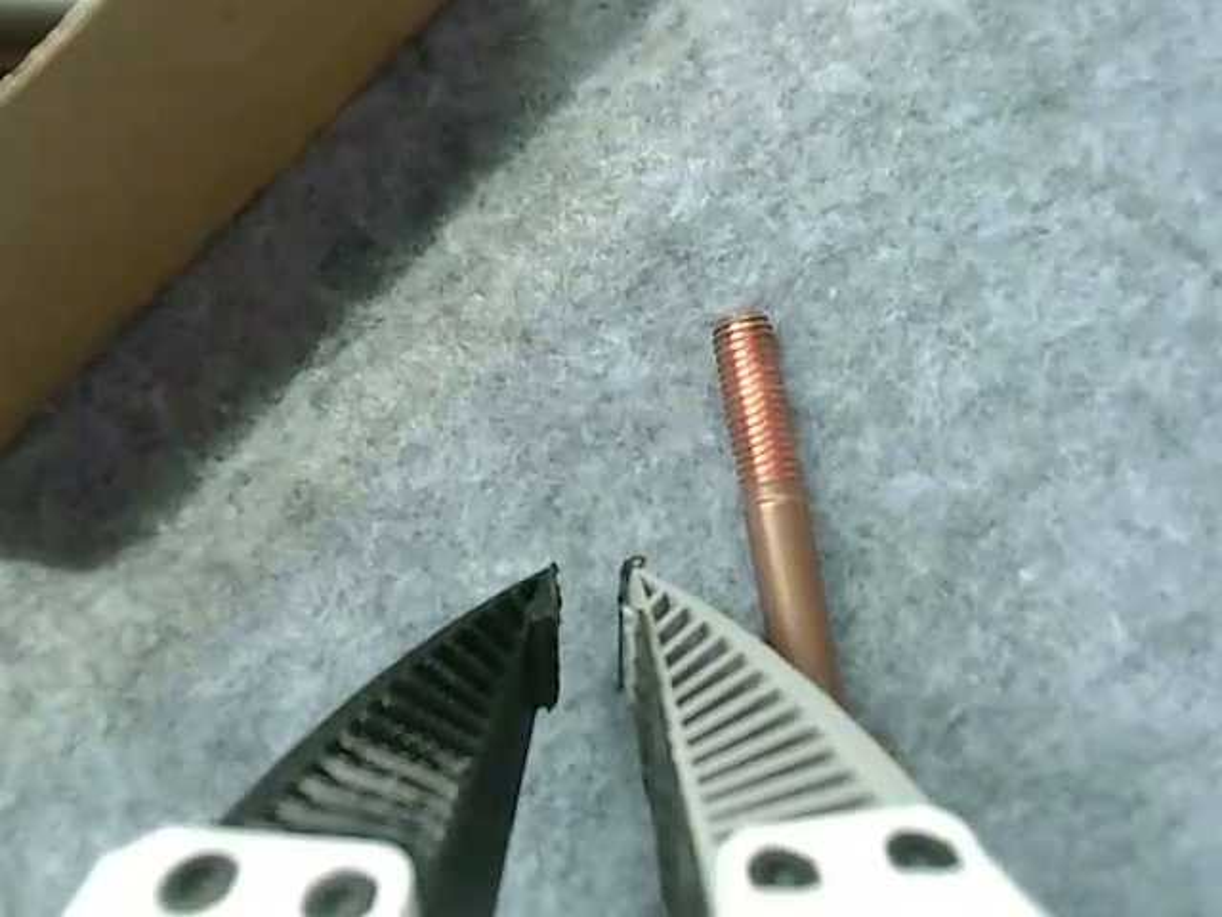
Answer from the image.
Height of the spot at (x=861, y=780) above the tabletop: 1.9 in
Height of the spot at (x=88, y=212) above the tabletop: 1.1 in
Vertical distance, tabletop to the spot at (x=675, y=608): 0.7 in
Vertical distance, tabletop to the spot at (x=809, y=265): 0.0 in
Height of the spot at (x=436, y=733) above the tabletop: 1.5 in
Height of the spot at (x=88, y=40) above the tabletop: 1.9 in
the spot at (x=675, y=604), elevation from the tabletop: 0.6 in
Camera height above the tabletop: 5.4 in
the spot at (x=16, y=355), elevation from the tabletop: 0.6 in
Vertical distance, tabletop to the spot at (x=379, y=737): 1.6 in
